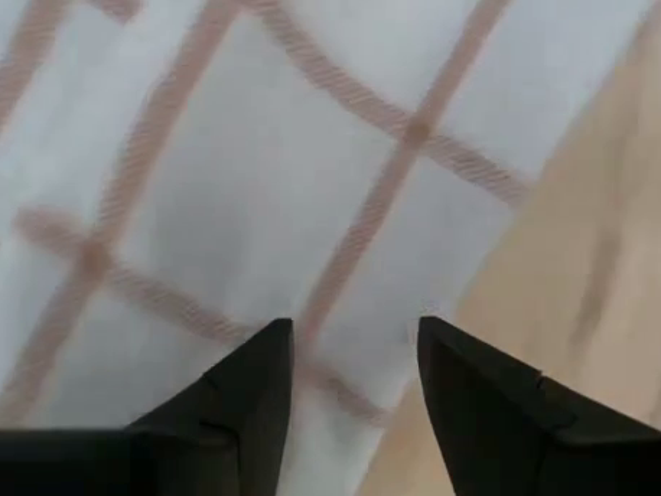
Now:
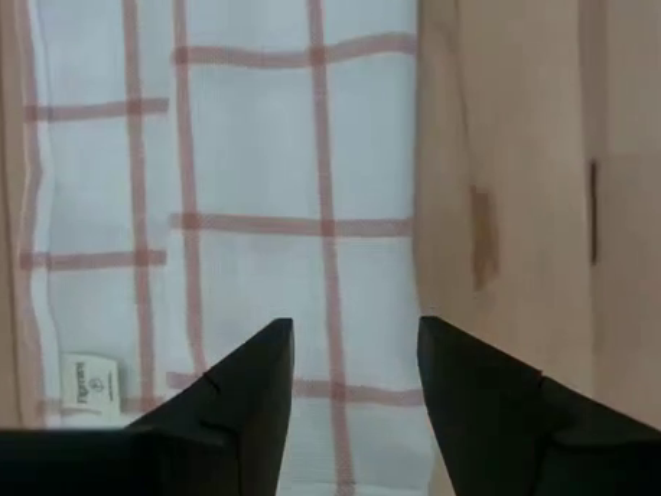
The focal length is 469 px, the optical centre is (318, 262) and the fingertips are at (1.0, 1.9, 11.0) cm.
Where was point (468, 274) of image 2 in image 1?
[566, 339]
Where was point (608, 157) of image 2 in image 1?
out of view
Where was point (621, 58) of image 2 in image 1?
out of view
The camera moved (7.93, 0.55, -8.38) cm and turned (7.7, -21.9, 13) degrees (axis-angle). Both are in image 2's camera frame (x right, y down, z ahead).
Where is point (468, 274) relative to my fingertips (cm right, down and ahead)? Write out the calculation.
Same point in image 1: (566, 339)
Lens distortion: small
Corrected for the turn = (566, 339) rotated by (-7.7, 21.9, -13) degrees = (913, 340)
Disparity in x = 913 - 468 = 445 px
Pixels from centre = 913 - 318 = 595 px
Depth = (focal length × move right - pixels from centre × move ahead) / disparity = (469 × 7.93 - 595 × (-8.38)) / 445 = (3719.17 - (-4986.1)) / 445 = 8705.27 / 445 = 19.6 cm
Right of the camera = (x - centre x) × depth / focal length = (468 - 318) × 19.6 / 469 = 6.3 cm
Down from the camera = (y - centre y) × depth / focal length = (274 - 262) × 19.6 / 469 = 0.5 cm
From the fingertips = (right, down, depth) - fingertips = (6.3, 0.5, 19.6) - (1.0, 1.9, 11.0) = (5.3, -1.4, 8.6) cm
Between the fingers? no
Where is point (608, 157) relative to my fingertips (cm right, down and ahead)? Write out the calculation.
Same point in image 1: out of view, so can't triangulate
Depth by eye ≈ 18.3 cm
Right of the camera = (x - centre x) × depth / focal length = (608 - 318) × 18.3 / 469 = 11.3 cm
Down from the camera = (y - centre y) × depth / focal length = (157 - 262) × 18.3 / 469 = -4.1 cm
From the fingertips = (right, down, depth) - fingertips = (11.3, -4.1, 18.3) - (1.0, 1.9, 11.0) = (10.3, -6.0, 7.3) cm
Between the fingers? no
